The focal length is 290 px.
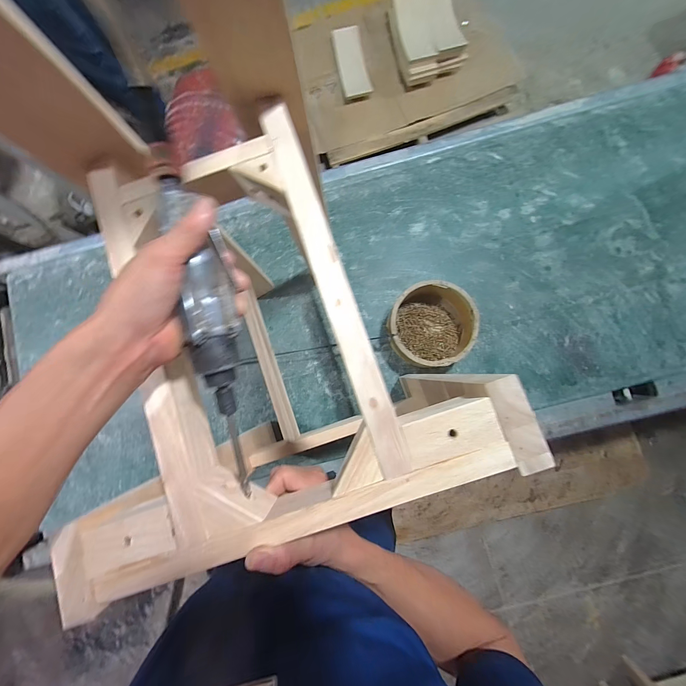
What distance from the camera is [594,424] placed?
2.521 ft

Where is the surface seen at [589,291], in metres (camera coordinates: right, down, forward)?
(0.665, -0.138, 0.792)

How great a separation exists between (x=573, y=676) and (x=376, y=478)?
193.3 cm

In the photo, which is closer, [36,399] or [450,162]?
[36,399]

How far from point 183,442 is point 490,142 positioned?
3.461 ft

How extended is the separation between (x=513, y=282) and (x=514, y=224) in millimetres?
163

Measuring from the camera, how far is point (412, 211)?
0.857 m

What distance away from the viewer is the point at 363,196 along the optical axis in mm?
870

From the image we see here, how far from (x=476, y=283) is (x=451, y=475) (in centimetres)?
70.0

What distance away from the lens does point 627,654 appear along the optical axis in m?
1.287

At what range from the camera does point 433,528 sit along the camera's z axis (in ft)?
4.277

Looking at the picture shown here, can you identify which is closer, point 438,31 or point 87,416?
point 87,416

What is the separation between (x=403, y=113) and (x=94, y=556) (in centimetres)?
186.4

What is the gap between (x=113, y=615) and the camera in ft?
4.595

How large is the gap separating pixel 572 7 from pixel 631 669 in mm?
2821

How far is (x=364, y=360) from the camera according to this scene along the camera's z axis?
0.885 ft

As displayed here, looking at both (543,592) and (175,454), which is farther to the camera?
(543,592)

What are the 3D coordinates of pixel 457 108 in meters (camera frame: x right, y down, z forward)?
(0.561, -1.146, 1.437)

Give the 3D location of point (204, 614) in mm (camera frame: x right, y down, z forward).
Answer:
(-152, 298, 321)

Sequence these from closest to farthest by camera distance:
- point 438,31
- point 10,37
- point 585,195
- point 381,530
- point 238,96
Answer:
1. point 10,37
2. point 238,96
3. point 381,530
4. point 585,195
5. point 438,31

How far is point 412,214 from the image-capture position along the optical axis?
85.7 centimetres

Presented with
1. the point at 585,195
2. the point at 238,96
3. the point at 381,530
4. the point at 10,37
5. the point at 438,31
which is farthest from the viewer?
the point at 438,31

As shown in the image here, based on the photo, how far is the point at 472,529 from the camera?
134.7 cm
